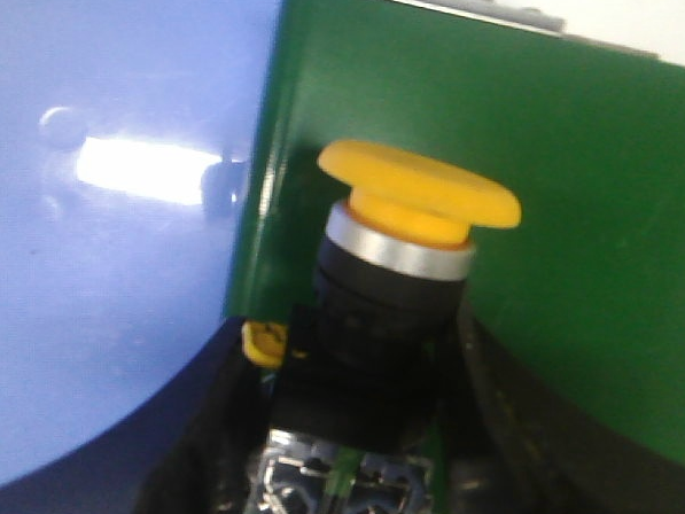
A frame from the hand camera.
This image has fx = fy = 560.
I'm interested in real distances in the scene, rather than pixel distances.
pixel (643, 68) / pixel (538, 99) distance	0.034 meters.
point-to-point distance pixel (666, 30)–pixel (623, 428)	0.139 meters.
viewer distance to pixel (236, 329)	0.115 meters.
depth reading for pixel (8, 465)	0.216 meters.
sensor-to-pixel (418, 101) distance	0.156 meters.
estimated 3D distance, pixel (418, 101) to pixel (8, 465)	0.198 meters.
